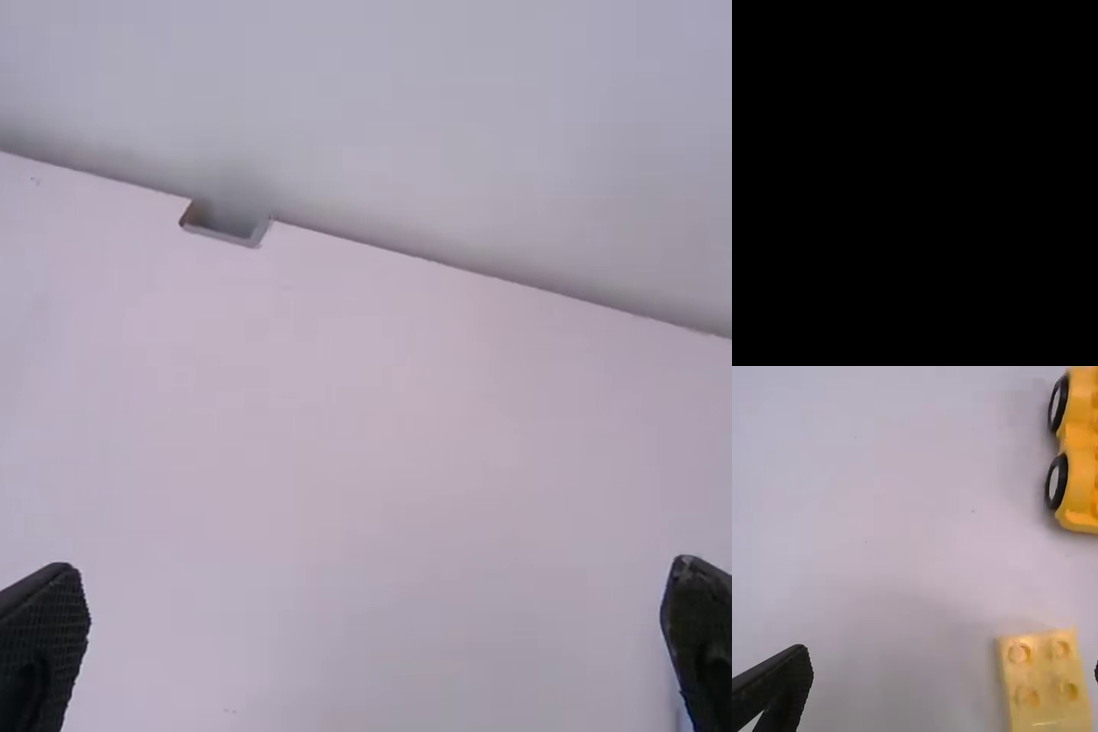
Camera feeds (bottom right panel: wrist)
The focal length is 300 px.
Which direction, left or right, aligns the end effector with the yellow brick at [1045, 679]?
Right, I think.

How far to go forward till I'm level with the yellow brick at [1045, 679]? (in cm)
1.4 centimeters more.

